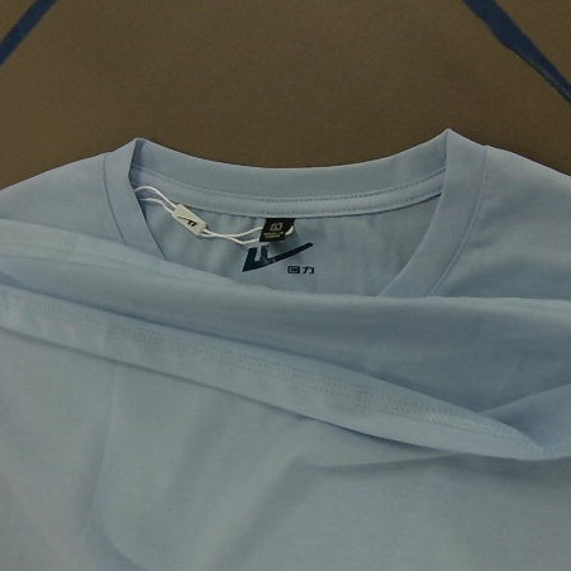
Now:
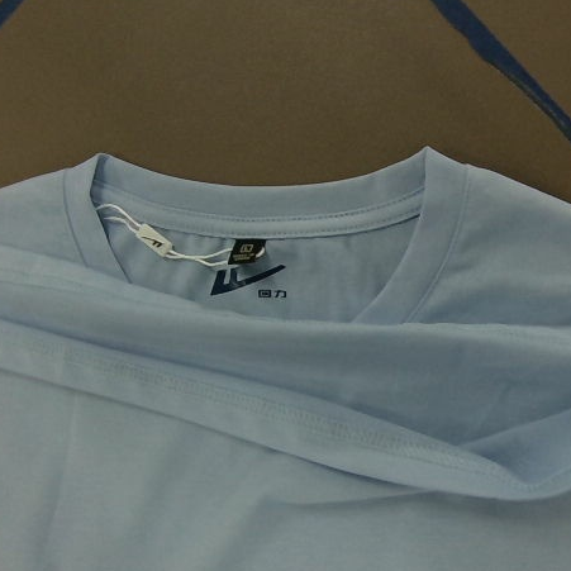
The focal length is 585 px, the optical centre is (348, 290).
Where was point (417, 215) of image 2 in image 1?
[438, 195]
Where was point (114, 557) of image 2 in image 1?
[154, 516]
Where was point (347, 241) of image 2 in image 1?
[371, 219]
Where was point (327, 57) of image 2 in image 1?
[353, 44]
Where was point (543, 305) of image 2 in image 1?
[559, 279]
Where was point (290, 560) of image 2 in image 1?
[319, 519]
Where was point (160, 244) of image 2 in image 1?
[194, 224]
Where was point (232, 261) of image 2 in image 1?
[263, 239]
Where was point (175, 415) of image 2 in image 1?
[210, 385]
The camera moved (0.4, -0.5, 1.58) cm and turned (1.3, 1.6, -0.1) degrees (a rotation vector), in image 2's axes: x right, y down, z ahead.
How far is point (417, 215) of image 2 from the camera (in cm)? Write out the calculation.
In image 1: (438, 195)
Lens distortion: small
Corrected for the turn = (438, 195) rotated by (-1.3, -1.6, 0.1) degrees = (421, 209)
Parallax in y = 209 − 215 = -6 px, too small to triangulate
Depth ≈ 26.0 cm
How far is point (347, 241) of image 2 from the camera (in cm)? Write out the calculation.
In image 1: (371, 219)
Lens distortion: small
Corrected for the turn = (371, 219) rotated by (-1.3, -1.6, 0.1) degrees = (355, 233)
Parallax in x = 355 − 347 = 8 px, too small to triangulate
Depth ≈ 26.7 cm
